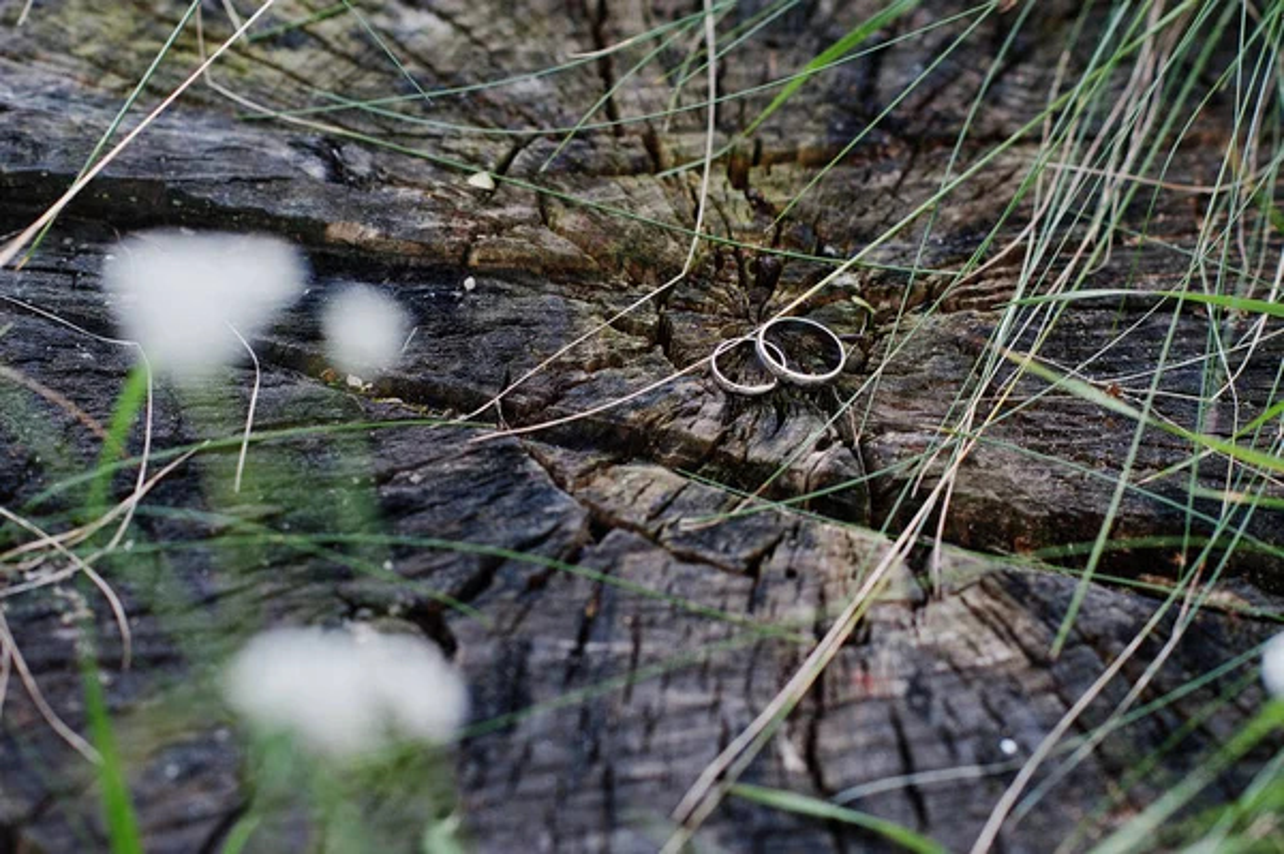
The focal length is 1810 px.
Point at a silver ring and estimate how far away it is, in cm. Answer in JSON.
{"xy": [782, 360], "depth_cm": 41.3}
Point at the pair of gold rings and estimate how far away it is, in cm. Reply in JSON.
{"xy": [780, 358], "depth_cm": 41.5}
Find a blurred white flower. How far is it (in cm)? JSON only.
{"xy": [347, 690], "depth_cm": 33.6}
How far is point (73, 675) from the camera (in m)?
0.33
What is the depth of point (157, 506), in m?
0.36
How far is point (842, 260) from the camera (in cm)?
44.5
